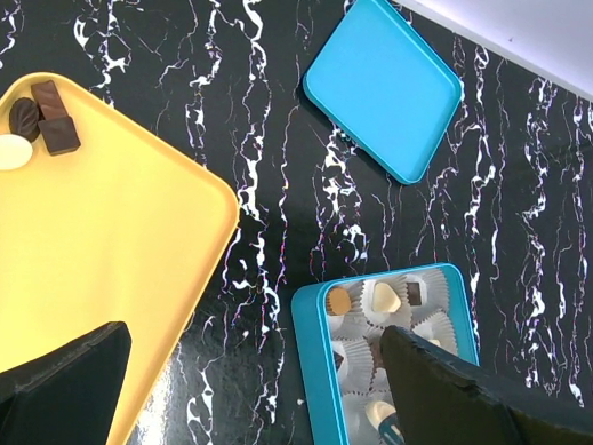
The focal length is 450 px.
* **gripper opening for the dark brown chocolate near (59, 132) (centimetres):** 2.6
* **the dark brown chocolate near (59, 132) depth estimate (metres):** 0.366
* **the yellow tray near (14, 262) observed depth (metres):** 0.356
